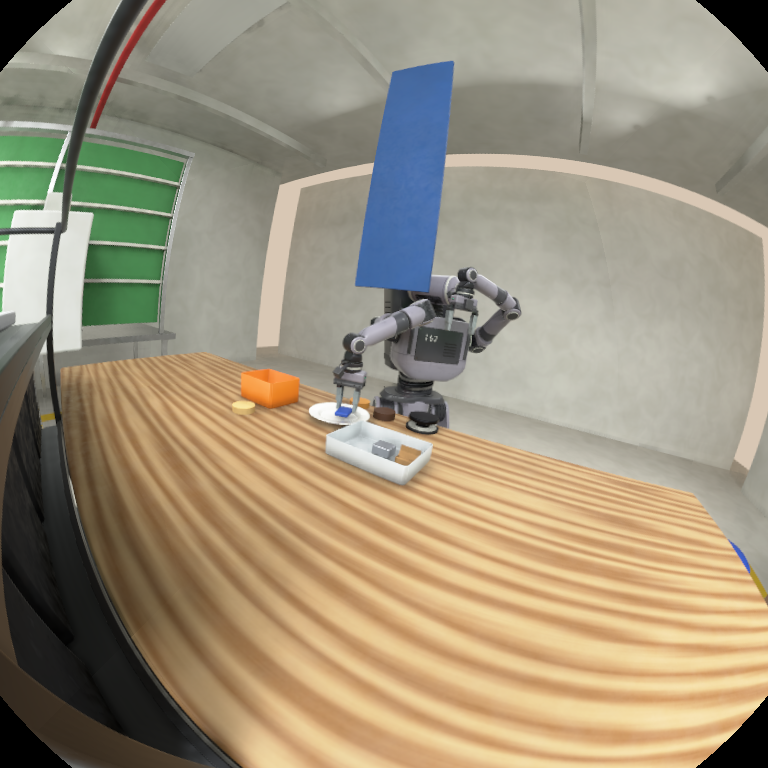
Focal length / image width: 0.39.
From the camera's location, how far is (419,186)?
96.8cm

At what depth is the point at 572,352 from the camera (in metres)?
3.925

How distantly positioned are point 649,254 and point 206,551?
220.26 inches

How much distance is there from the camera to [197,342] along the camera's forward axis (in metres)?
4.534

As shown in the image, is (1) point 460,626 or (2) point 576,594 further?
(2) point 576,594

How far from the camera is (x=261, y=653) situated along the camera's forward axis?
207 millimetres

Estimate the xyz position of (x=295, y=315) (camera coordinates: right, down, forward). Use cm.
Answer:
(-203.3, -157.4, 652.7)

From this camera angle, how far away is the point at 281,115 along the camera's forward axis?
2.845 metres

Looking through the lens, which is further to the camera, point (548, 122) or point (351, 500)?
point (548, 122)

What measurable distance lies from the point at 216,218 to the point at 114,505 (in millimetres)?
5494

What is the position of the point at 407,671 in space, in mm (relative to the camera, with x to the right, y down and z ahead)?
(25, 309, 214)

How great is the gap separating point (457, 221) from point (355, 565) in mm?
5281

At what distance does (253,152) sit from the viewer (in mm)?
3894

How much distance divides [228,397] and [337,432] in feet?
1.686

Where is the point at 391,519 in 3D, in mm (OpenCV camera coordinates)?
(13, 242, 496)

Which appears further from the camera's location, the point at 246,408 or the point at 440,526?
the point at 246,408

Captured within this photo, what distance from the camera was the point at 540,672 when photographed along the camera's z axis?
0.194 m

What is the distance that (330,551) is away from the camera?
0.396 meters

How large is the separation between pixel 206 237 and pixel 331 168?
106.54 inches

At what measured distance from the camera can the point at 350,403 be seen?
1094 millimetres

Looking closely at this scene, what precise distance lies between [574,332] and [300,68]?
5.121 meters

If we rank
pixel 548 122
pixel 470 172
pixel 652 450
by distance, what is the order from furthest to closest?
pixel 470 172 > pixel 652 450 > pixel 548 122

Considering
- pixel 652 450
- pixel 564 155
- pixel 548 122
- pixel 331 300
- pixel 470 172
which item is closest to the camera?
pixel 548 122
